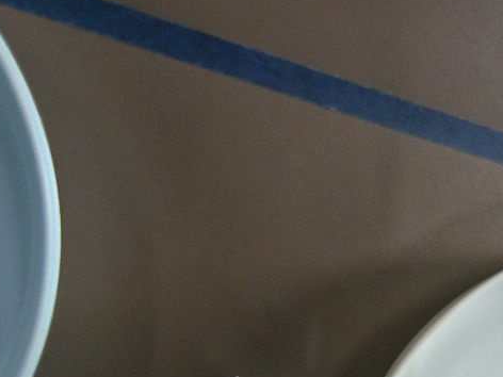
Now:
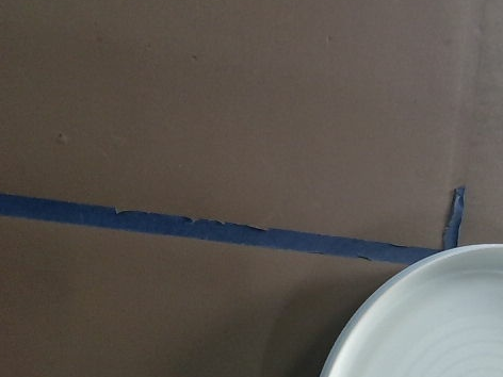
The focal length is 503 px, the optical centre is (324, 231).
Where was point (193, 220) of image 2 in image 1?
out of view
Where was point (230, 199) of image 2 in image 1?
out of view
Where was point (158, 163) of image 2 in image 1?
out of view
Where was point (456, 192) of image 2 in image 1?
out of view
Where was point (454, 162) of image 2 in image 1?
out of view
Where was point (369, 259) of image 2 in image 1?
out of view
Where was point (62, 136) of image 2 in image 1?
out of view
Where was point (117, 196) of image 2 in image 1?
out of view
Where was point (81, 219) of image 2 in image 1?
out of view
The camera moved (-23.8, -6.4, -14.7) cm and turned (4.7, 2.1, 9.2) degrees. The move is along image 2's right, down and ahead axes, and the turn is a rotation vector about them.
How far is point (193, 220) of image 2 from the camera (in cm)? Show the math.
Match in image 1: out of view, so can't triangulate
Depth ≈ 23.3 cm
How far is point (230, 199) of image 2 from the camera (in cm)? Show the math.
Match in image 1: out of view, so can't triangulate
Depth ≈ 23.7 cm
